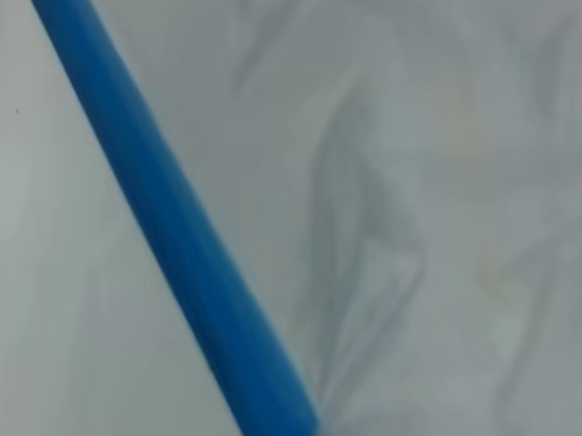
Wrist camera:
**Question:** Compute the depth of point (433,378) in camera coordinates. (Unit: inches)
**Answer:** ~11 in

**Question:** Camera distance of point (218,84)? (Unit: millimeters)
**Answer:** ~364 mm

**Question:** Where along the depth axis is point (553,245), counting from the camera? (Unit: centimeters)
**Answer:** ~25 cm

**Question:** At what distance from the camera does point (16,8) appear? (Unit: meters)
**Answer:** ~0.50 m

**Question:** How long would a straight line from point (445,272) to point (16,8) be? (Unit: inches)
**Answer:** ~11 in

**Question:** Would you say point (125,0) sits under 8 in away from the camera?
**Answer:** No

